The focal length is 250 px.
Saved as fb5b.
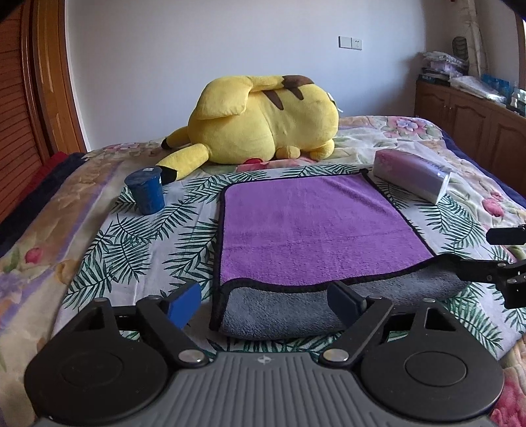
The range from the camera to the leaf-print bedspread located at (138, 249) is 323 mm.
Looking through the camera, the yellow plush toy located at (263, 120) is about 551 mm away.
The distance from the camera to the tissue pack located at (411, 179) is 411 mm.
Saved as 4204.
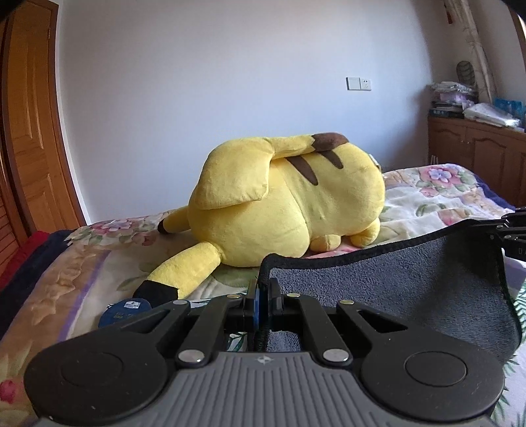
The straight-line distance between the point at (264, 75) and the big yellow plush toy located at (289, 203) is 1160 mm.
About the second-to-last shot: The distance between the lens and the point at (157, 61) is 1192 mm.
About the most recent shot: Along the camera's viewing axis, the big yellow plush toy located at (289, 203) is 421 mm out.
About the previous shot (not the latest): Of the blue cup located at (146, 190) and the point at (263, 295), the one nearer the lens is the point at (263, 295).
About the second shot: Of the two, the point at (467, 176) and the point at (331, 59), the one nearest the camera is the point at (467, 176).
